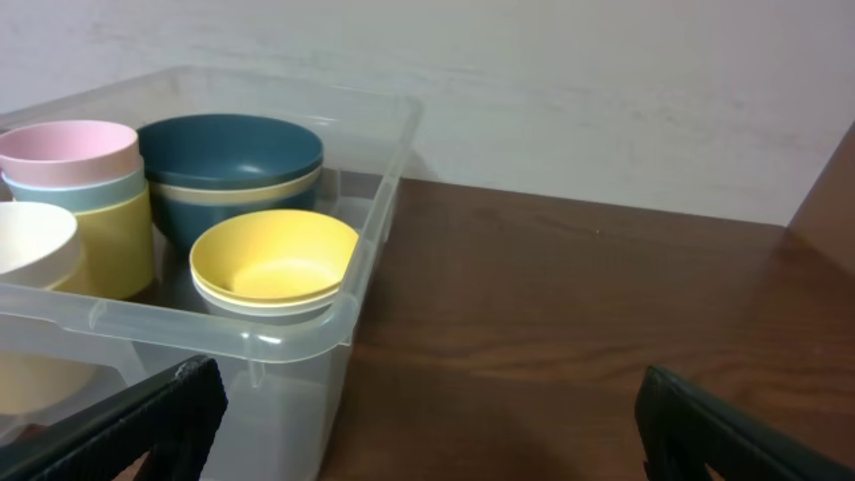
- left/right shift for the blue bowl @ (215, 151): Left: 22 cm
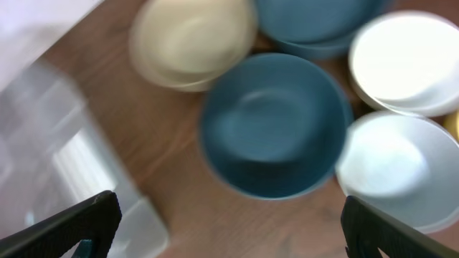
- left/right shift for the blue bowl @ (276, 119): Right: 7 cm
